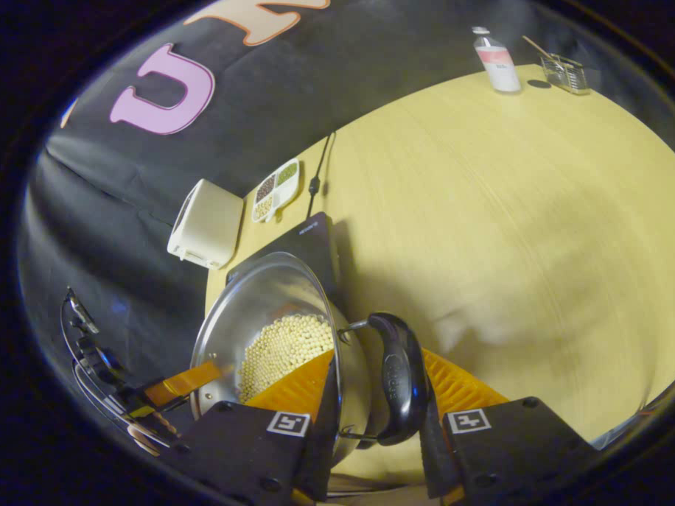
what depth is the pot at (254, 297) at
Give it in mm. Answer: 271 millimeters or so.
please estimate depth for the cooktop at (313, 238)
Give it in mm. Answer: It's roughly 333 millimeters from the lens.
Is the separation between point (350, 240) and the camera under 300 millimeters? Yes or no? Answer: No
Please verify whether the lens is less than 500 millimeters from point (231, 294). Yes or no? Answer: Yes
